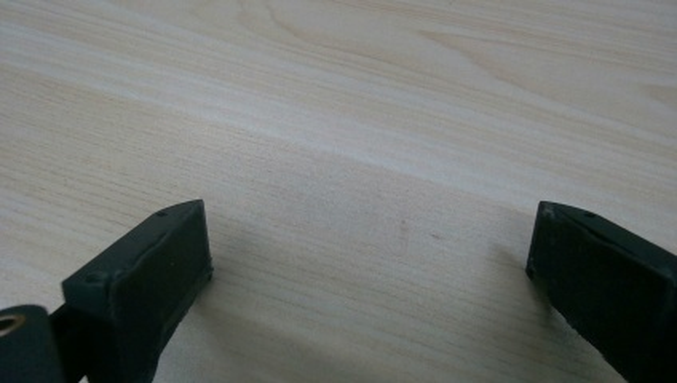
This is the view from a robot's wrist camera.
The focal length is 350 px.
camera proximity pixel (336, 24) vs pixel (621, 149): Pixel (621, 149).
closer to viewer pixel (506, 192) vs pixel (601, 288): Pixel (601, 288).
viewer distance to pixel (642, 340): 0.060 meters.
pixel (467, 98)–pixel (621, 149) distance: 0.055 meters.
